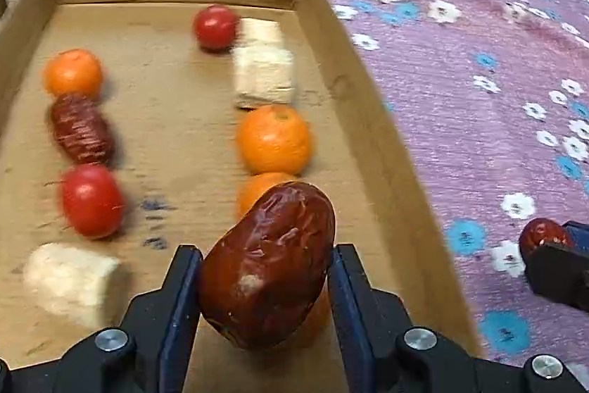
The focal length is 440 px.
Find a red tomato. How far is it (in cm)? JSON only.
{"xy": [92, 196], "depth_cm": 15.7}
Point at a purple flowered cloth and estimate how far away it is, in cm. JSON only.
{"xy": [557, 94], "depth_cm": 30.1}
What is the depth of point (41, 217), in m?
0.18
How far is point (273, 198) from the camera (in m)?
0.12
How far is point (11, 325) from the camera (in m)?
0.14
